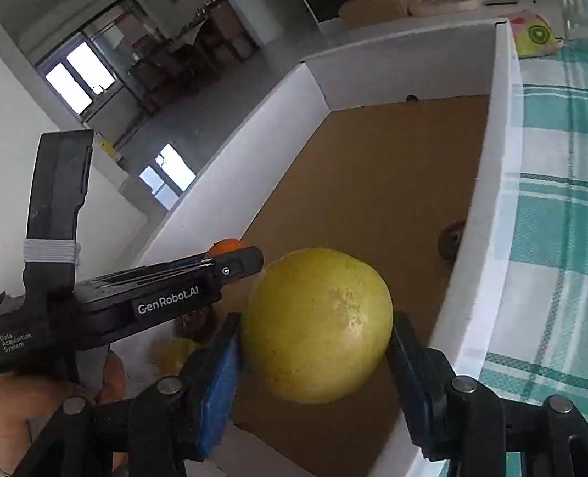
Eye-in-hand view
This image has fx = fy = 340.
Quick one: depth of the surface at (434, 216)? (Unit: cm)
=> 28.6 centimeters, roughly.
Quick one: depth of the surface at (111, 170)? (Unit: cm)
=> 287.5 centimeters, roughly.
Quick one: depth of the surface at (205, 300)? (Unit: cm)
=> 15.4 centimeters, roughly.
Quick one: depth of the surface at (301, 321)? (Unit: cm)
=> 9.5 centimeters, roughly.
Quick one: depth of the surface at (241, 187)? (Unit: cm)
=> 40.8 centimeters, roughly.
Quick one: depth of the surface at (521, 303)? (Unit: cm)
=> 19.9 centimeters, roughly.
